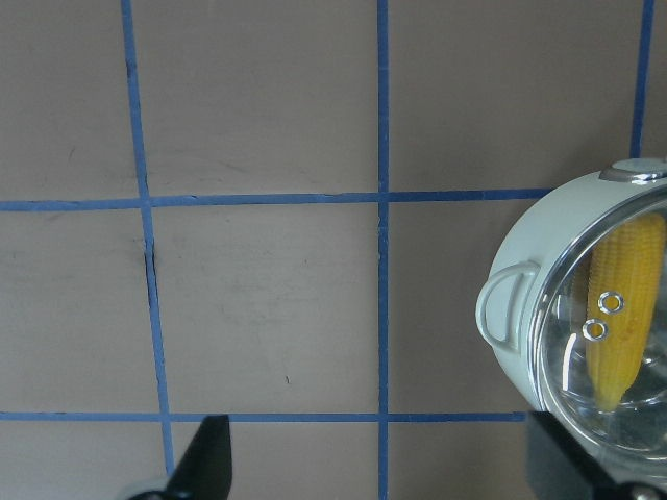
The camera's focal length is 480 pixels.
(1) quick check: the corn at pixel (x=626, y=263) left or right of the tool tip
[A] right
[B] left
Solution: A
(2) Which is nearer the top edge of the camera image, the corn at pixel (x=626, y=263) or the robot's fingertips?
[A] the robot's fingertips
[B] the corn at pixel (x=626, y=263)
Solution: B
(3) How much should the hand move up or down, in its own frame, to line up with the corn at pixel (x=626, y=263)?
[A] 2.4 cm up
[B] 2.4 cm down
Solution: A
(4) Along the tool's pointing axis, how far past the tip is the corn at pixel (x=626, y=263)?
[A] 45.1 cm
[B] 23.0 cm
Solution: B
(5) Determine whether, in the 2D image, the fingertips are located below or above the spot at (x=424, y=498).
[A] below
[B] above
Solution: B
